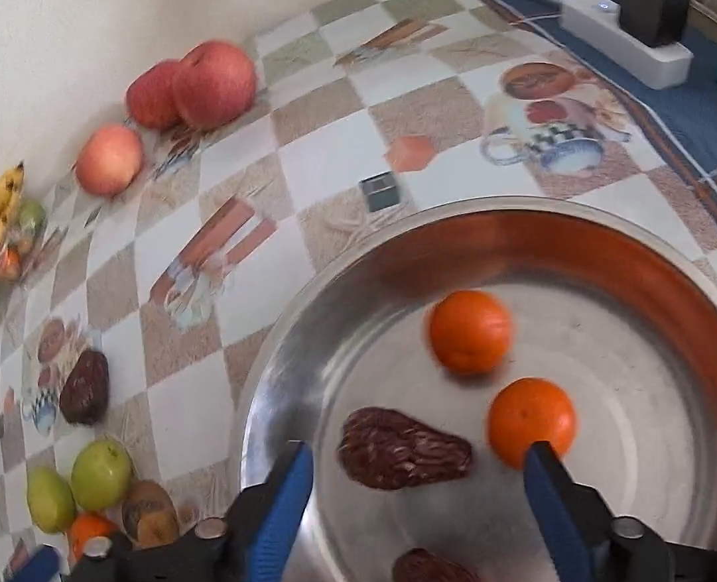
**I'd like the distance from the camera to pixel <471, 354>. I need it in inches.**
5.9

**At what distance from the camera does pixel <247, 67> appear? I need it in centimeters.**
28.9

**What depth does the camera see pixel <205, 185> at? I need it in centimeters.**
27.6

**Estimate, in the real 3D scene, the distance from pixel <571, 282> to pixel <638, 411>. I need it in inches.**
2.6

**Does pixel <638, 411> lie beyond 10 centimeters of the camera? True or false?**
True.

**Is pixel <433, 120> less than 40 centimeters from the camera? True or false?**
True.

